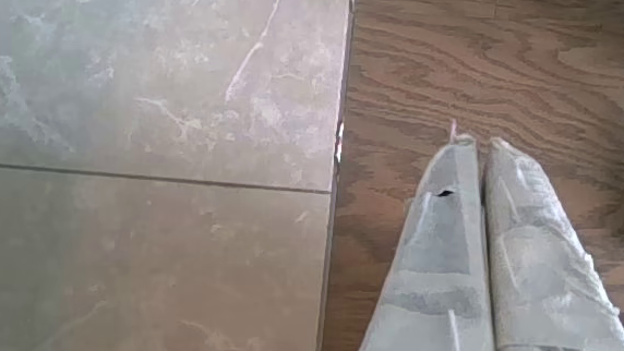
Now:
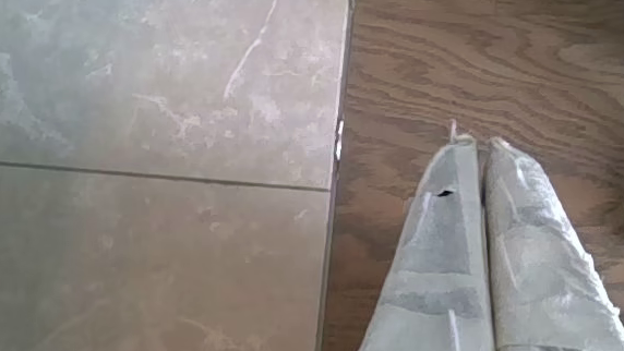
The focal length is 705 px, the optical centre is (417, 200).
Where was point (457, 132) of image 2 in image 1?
[457, 132]
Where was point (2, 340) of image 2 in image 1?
[4, 342]
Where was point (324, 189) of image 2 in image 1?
[325, 191]
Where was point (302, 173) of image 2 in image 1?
[303, 176]
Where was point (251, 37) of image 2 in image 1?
[252, 40]
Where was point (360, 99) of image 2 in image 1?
[360, 102]
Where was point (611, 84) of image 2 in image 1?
[610, 87]
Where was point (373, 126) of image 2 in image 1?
[374, 129]
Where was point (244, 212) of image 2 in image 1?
[245, 214]
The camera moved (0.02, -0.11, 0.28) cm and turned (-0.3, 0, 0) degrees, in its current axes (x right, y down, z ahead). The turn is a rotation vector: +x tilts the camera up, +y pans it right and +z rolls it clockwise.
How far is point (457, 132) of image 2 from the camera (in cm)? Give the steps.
In image 1: (457, 132)
Lens distortion: small
With the camera's turn undone = (457, 132) rotated by (0.3, 0, 0) degrees = (457, 128)
Parallax in y = 128 − 132 = -4 px, too small to triangulate
Depth by eye ≈ 61.6 cm
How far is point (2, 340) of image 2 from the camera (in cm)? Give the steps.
In image 1: (4, 342)
Lens distortion: small
With the camera's turn undone = (4, 342) rotated by (0.3, 0, 0) degrees = (4, 338)
Parallax in x = 4 − 2 = 2 px, too small to triangulate
Depth by eye ≈ 59.5 cm
